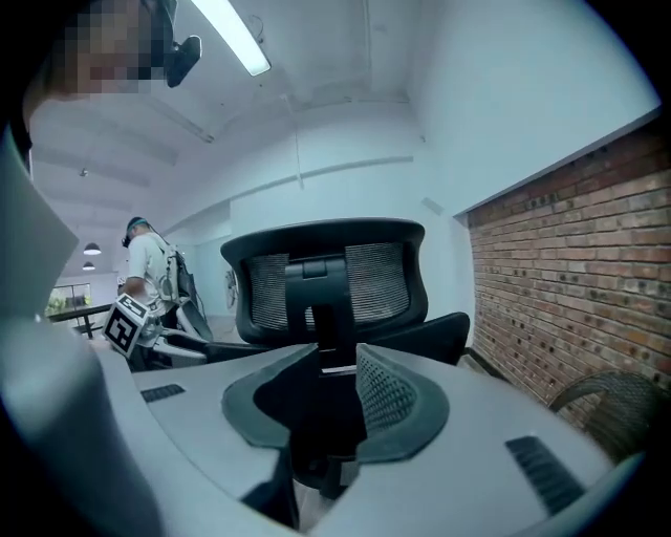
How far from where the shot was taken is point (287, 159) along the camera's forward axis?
161.3 cm

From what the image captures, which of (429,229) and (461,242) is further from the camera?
(429,229)

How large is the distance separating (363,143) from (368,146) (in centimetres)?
7.2

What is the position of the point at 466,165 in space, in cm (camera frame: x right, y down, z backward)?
(99.2, -79.4, -89.6)

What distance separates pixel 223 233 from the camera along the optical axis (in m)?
3.85

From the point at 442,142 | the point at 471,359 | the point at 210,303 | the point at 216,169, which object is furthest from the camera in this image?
the point at 210,303

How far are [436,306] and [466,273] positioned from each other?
448 millimetres

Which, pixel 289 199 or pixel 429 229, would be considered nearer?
pixel 429 229

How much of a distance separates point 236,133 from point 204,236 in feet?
11.56

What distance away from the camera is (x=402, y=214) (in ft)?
4.90

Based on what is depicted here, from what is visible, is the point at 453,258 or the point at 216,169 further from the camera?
the point at 216,169

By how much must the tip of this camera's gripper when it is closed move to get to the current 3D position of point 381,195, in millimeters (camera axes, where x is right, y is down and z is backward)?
(453, -793, -1406)

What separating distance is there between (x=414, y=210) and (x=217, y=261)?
16.363ft

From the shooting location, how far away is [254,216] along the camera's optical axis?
174.1 centimetres

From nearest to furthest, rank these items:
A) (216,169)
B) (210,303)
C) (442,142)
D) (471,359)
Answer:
(442,142) → (471,359) → (216,169) → (210,303)

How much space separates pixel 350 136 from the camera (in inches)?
58.45

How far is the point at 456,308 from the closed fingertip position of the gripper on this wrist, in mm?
1727

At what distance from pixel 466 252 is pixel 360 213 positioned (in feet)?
3.65

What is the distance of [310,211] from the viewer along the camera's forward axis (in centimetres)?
163.3

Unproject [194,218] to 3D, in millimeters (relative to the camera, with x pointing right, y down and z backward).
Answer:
(-2293, -788, -1974)

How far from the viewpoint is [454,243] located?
4.241ft

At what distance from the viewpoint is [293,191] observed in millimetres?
1649

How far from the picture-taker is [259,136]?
1.65 meters

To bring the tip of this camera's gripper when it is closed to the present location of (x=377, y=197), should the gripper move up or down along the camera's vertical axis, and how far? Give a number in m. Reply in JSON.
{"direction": "up", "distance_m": 0.771}

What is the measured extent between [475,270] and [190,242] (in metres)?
6.67

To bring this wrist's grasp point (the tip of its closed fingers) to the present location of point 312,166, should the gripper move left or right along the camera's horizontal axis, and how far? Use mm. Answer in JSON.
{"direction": "left", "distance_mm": 265}

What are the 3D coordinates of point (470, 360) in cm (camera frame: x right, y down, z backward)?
(135.1, 94.3, -119.7)
